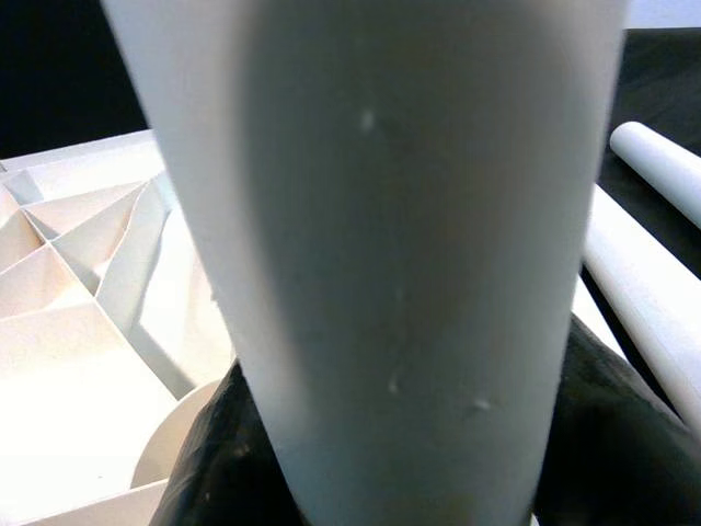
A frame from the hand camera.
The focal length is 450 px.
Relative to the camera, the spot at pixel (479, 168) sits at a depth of 4.5 centimeters.
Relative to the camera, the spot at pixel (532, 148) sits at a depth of 4.6 centimeters.
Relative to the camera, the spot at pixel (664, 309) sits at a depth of 21.8 centimeters.
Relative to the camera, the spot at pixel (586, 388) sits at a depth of 6.2 centimeters.
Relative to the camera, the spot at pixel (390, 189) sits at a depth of 4.4 centimeters.
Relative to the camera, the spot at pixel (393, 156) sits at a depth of 4.3 centimeters.
